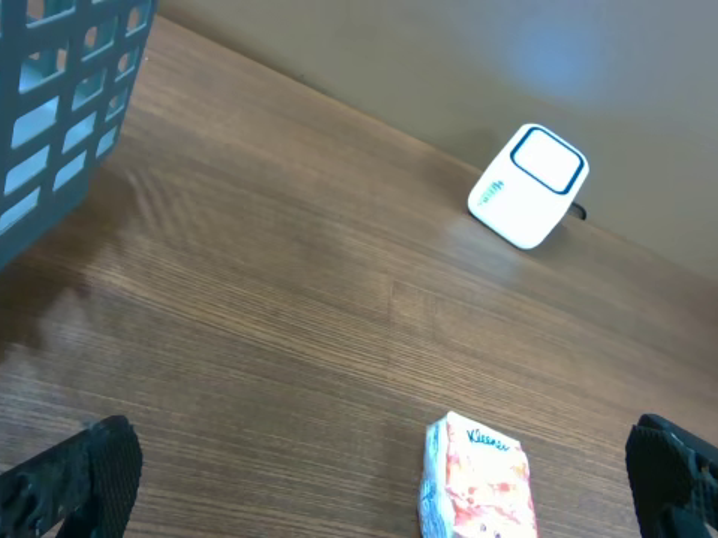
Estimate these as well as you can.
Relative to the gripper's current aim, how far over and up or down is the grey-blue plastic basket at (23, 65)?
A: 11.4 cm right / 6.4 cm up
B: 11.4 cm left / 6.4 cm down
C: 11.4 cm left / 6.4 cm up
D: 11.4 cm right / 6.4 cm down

C

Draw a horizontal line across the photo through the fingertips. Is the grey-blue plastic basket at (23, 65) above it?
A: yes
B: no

A

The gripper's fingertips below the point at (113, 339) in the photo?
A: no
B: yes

B

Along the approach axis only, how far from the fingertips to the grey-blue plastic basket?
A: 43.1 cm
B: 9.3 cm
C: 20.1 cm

B

